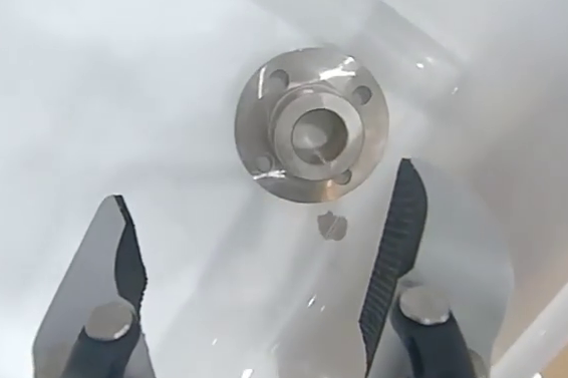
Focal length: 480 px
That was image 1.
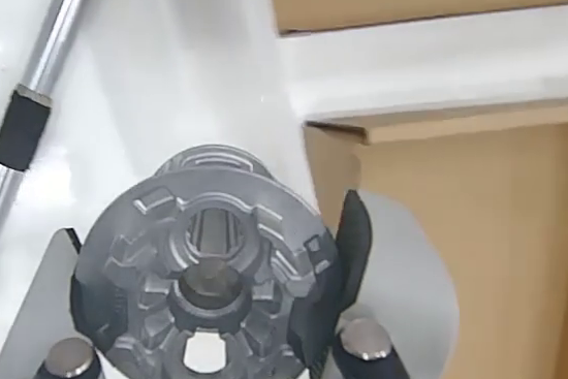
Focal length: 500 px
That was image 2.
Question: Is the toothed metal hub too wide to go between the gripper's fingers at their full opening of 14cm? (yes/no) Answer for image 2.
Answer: No

